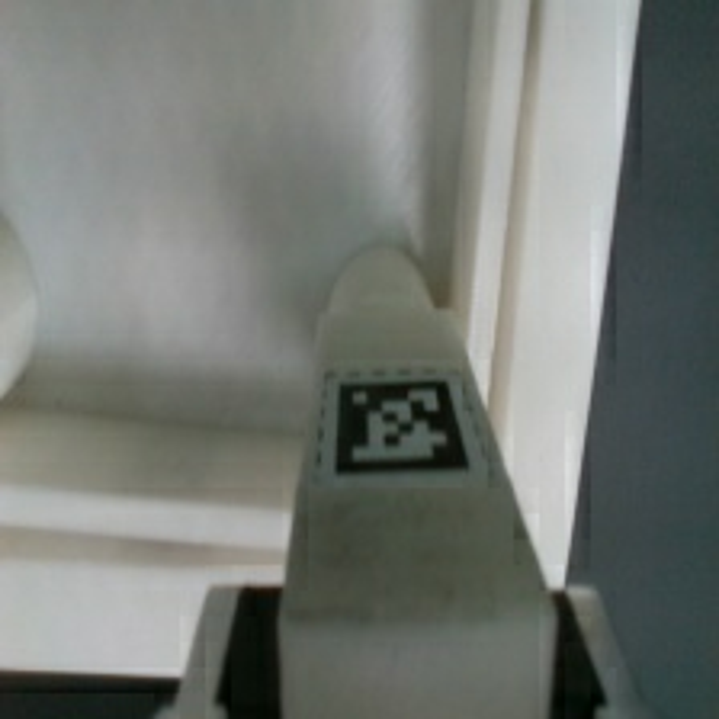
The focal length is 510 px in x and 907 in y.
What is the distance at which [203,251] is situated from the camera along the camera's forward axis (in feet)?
0.47

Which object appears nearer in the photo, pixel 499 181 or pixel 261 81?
pixel 499 181

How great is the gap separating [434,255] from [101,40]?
0.10 meters

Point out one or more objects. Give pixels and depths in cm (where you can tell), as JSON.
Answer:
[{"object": "panel", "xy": [194, 322], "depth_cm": 14.9}, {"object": "leg", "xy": [402, 450]}]

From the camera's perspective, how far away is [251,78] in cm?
13.6

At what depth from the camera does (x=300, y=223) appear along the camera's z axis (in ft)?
0.47

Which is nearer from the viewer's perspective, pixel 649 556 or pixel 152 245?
pixel 152 245

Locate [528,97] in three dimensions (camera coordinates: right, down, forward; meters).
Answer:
(0.036, -0.032, 0.112)

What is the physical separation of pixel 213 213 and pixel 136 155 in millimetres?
22

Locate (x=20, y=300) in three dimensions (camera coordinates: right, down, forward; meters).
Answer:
(-0.095, -0.008, 0.140)

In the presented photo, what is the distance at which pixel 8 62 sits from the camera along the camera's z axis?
13.3cm

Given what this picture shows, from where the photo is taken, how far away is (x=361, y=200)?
0.14 meters

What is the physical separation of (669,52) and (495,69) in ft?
0.20

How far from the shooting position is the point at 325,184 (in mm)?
142

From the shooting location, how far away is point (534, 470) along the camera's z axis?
0.13 meters

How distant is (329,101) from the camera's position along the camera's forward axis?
5.42 inches

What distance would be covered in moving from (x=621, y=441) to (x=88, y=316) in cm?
16.3

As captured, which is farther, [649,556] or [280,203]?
[649,556]
